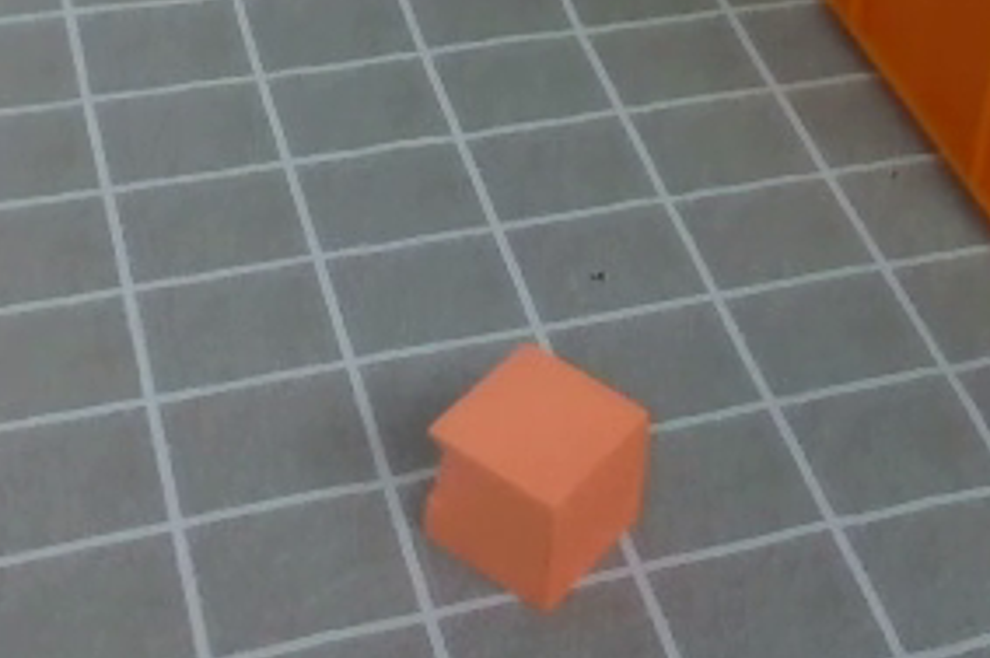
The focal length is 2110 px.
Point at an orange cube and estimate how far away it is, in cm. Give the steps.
Position in the image: (547, 449)
Edge pixels: (475, 565), (593, 378)
Apparent size = √((593 − 475)² + (565 − 378)²) = 221 px
Real size ≈ 5.0 cm
Distance = focal length × real size ÷ apparent size = 2110 × 5.0 ÷ 221 = 47.7 cm
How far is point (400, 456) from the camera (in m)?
0.516
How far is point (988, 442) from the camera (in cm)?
53.6
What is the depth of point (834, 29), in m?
0.670
